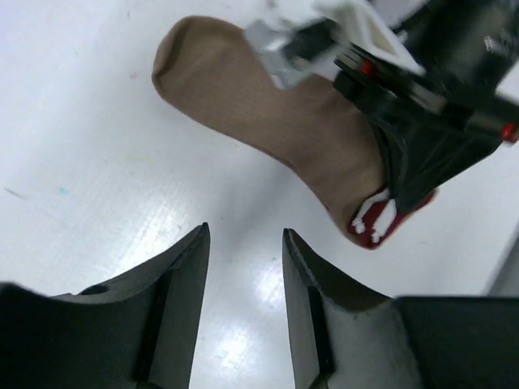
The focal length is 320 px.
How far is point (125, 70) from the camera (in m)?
0.247
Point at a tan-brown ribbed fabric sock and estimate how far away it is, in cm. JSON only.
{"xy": [209, 76], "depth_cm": 24.6}
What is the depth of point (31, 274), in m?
0.236
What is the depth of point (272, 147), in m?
0.261
